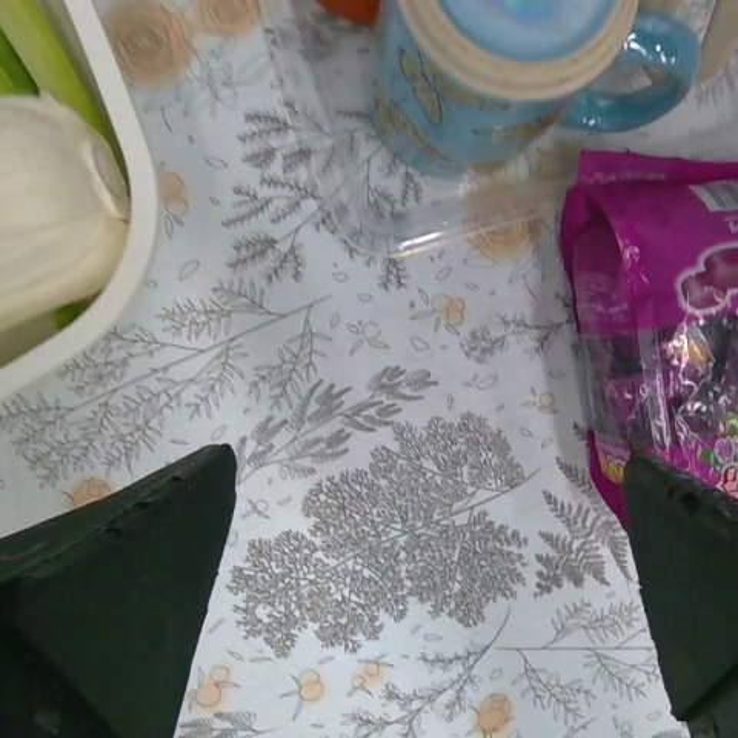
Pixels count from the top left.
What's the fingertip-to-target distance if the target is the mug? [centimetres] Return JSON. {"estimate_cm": 13.3}
